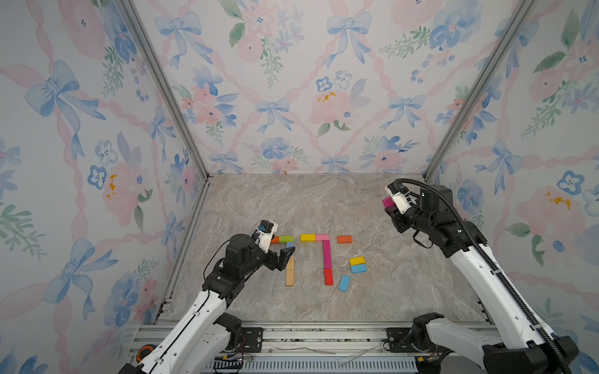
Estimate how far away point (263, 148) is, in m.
1.151
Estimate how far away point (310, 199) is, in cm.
113.7
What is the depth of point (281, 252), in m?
0.691
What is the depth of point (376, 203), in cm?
112.5
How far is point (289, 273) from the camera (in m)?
0.896
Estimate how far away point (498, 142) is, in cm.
83.1
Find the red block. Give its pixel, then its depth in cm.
(329, 279), 88.6 cm
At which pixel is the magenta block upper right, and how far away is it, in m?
(327, 257), 0.944 m
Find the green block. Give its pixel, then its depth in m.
(283, 239), 0.983 m
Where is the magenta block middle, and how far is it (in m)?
(326, 248), 0.970 m
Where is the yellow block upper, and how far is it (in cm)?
(304, 237), 98.7 cm
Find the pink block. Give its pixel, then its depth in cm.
(319, 237), 99.1 cm
